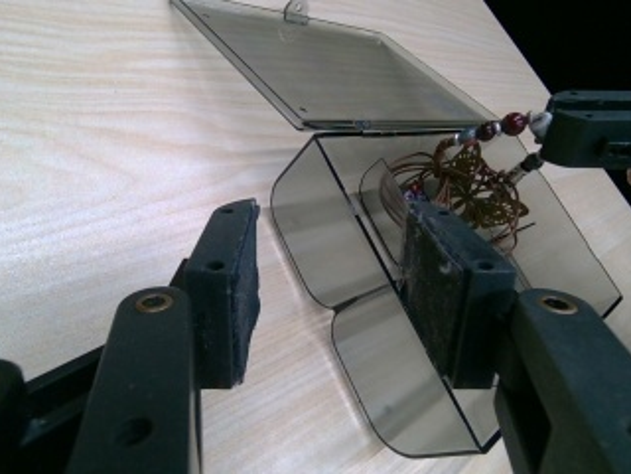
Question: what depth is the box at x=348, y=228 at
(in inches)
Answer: Looks like 6.2 inches.

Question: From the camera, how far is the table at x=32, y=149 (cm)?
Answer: I'd say 14.5 centimetres.

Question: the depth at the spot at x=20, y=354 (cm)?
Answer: Approximately 11.7 centimetres.

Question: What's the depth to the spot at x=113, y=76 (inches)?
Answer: Looks like 7.0 inches.

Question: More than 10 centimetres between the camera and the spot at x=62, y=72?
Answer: yes

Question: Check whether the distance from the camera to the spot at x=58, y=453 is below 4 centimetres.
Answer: no

